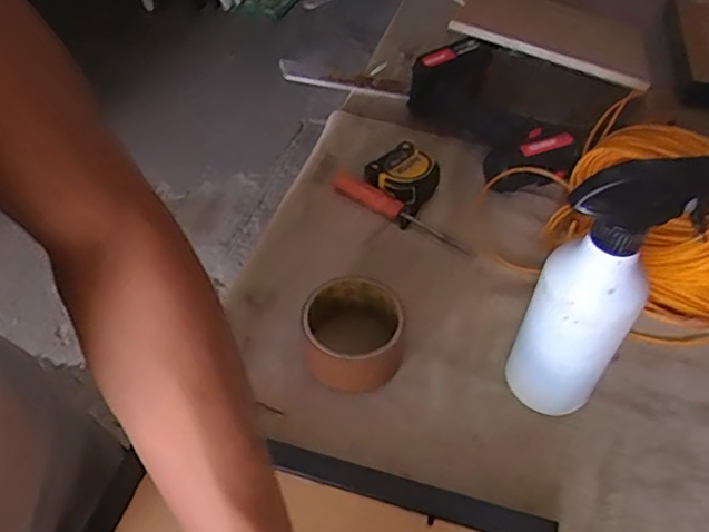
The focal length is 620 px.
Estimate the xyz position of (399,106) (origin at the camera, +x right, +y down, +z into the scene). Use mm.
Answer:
(57, -206, 801)

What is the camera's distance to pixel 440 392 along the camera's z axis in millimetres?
520

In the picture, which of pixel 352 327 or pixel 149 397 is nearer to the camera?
pixel 149 397

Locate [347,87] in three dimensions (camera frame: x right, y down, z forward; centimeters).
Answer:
(-0.9, -24.2, 84.1)

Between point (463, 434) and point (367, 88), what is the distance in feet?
1.663

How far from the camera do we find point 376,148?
0.760 meters

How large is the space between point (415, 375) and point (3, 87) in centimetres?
39.1

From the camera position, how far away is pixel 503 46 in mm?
776

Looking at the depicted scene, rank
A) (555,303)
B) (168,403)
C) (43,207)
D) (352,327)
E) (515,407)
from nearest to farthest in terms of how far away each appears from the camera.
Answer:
(43,207) → (168,403) → (555,303) → (515,407) → (352,327)

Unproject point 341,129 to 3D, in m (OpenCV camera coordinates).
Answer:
(-0.017, -0.173, 0.787)

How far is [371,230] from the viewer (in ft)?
2.202

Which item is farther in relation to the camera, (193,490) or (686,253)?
(686,253)

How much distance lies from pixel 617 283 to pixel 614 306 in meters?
0.016

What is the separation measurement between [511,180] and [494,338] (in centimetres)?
20.5

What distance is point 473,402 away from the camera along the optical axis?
51.4 cm

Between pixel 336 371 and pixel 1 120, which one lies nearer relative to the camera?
pixel 1 120

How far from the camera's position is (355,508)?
45.0 cm

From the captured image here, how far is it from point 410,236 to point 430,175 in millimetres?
68

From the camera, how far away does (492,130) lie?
743 millimetres

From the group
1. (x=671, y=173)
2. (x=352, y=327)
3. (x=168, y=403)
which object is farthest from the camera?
(x=352, y=327)

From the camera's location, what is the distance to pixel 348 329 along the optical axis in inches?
23.19

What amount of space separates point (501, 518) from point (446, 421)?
9.1 centimetres

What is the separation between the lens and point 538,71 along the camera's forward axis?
75.7 cm
